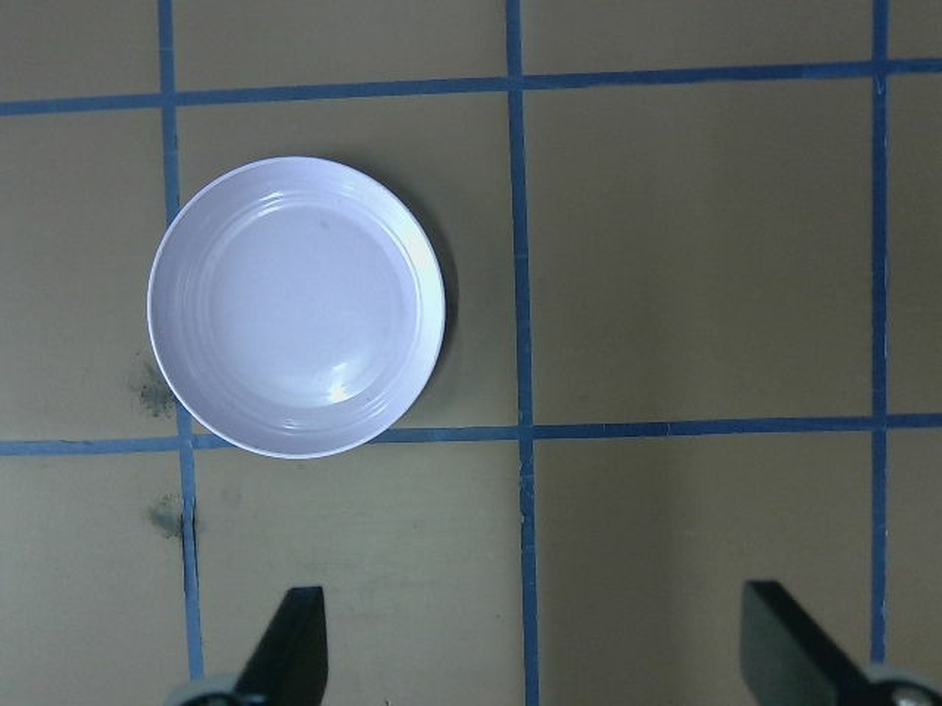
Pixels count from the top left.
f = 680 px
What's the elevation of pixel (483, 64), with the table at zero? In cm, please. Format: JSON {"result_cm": 0.0}
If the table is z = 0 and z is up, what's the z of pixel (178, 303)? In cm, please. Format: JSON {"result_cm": 1.7}
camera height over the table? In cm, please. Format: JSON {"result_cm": 47.4}
